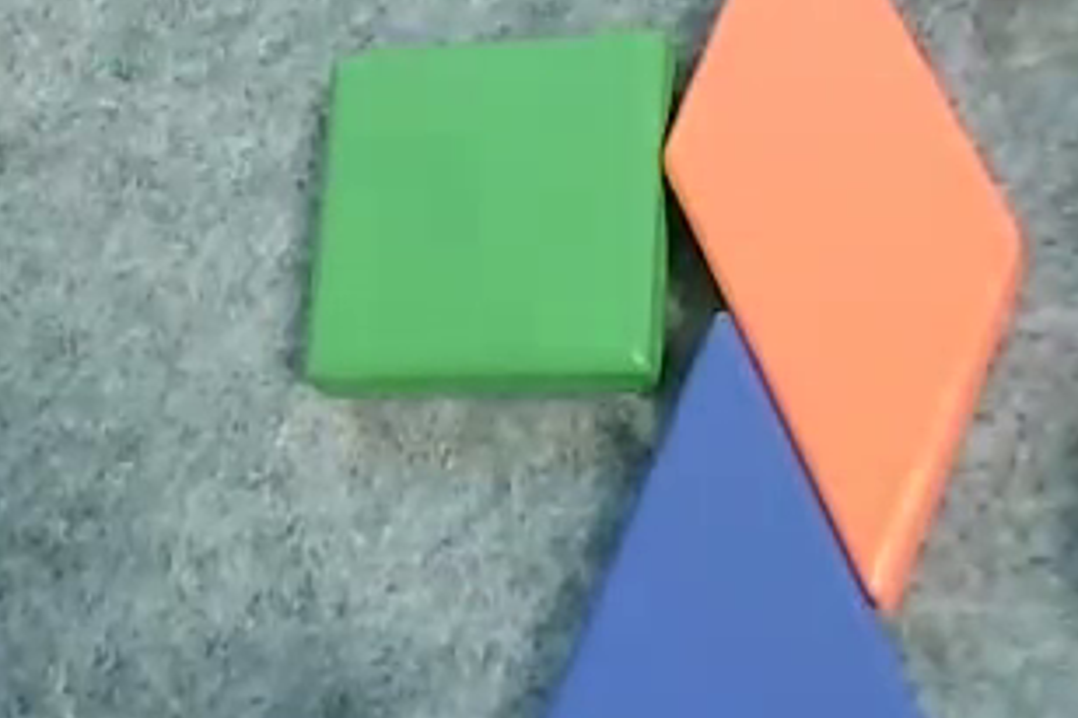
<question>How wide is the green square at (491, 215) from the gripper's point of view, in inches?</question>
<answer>1.4in</answer>
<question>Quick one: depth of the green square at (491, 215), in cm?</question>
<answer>15.6cm</answer>
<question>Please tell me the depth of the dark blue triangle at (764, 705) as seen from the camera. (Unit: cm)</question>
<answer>13.8cm</answer>
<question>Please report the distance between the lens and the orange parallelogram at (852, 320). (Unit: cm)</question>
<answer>14.2cm</answer>
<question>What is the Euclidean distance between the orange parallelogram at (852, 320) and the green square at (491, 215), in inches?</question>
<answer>1.5in</answer>
